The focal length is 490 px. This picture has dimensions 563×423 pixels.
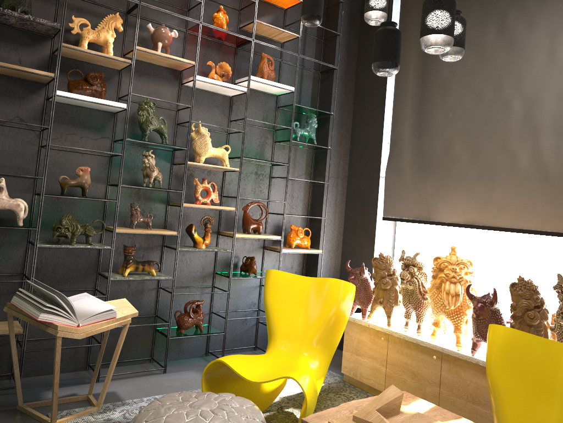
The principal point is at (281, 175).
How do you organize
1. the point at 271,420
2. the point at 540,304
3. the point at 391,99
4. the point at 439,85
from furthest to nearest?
the point at 391,99 > the point at 439,85 > the point at 271,420 > the point at 540,304

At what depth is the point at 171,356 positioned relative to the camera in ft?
13.2

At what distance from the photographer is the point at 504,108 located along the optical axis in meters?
3.66

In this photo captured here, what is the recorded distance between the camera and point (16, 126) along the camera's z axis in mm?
3340

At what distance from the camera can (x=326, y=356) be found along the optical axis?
10.5 ft

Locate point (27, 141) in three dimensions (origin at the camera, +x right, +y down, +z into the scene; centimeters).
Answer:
(-177, -24, 339)

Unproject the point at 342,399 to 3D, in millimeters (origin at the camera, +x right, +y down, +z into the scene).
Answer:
(434, 1594, 3475)

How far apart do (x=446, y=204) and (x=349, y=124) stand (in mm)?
1413

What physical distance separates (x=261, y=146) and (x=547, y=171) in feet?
7.74

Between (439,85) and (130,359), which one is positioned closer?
(130,359)

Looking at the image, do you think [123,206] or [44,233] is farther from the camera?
[123,206]

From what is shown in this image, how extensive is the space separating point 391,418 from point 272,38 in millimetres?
3377

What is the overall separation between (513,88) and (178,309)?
3158 mm

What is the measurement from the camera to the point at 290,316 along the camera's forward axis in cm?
330

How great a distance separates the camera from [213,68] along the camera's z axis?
13.4ft

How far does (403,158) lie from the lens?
438 centimetres

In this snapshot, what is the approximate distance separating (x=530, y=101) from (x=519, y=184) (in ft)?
1.99

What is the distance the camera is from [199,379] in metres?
3.64

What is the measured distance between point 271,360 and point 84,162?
1.97 metres

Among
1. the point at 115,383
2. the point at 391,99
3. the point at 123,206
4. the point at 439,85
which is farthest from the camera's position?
the point at 391,99

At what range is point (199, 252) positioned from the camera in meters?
4.16

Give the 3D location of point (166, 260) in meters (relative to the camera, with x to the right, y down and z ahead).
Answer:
(-0.94, 0.69, 3.99)
